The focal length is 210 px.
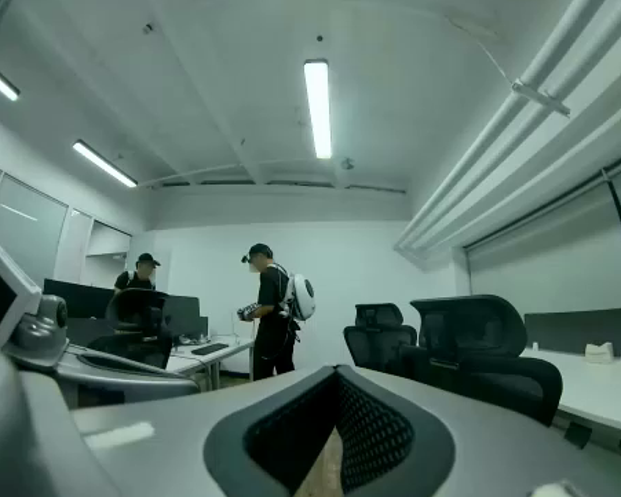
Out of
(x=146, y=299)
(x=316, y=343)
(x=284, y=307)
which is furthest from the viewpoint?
(x=316, y=343)

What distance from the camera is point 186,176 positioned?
3.558m

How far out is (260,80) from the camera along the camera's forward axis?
190.9cm

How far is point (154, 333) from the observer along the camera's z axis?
775mm

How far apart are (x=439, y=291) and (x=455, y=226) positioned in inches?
34.94

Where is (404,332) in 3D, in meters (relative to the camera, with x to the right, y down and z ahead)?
(0.554, 0.502, 1.105)

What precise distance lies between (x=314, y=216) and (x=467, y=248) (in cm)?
220.6

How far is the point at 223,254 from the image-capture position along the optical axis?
3268 millimetres

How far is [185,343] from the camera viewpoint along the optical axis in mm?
1720

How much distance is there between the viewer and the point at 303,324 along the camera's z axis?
2.813m

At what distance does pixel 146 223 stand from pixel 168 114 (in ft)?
7.070

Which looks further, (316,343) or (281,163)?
(281,163)

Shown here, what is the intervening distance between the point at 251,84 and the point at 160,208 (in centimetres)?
303.7

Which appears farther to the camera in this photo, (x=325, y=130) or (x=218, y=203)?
(x=218, y=203)

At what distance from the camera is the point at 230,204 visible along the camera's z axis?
11.620 ft

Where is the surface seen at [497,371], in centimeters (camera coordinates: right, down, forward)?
(39.1, 25.7, 29.2)

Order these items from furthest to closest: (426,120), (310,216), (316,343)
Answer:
1. (310,216)
2. (316,343)
3. (426,120)

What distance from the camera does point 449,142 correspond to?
76.47 inches

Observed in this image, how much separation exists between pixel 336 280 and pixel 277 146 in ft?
6.867

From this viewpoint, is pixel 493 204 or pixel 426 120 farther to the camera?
pixel 426 120

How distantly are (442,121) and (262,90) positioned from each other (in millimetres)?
2074

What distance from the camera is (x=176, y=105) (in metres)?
2.173

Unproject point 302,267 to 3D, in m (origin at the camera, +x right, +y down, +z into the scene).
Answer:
(-0.124, 0.279, 3.050)
